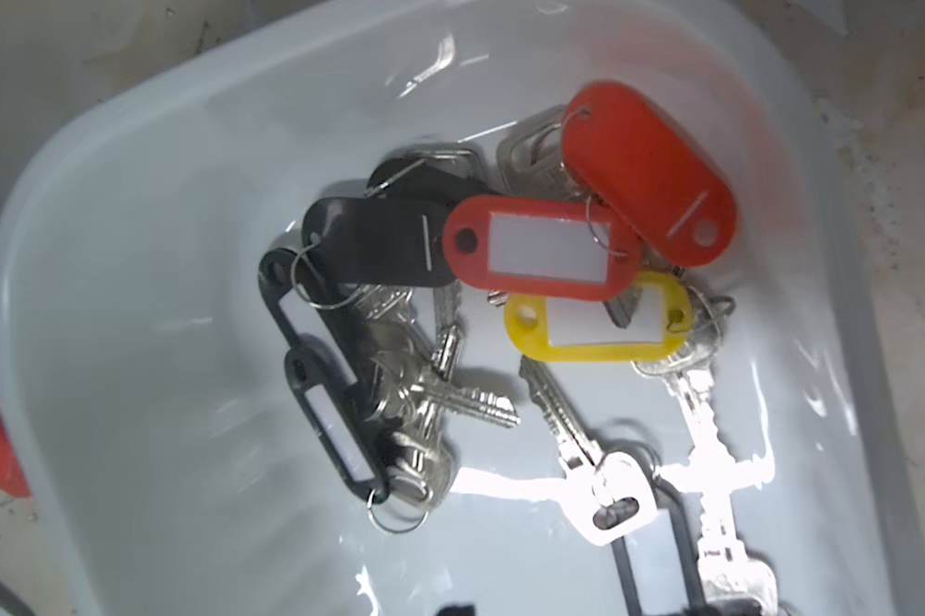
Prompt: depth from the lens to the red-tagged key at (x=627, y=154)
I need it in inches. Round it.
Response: Looks like 6 in.

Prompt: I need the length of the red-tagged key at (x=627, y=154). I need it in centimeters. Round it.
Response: Around 5 cm, longest side.

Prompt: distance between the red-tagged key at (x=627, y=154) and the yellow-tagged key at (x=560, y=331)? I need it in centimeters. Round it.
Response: They're about 5 cm apart.

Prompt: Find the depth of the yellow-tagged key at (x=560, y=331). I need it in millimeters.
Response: Around 164 mm.

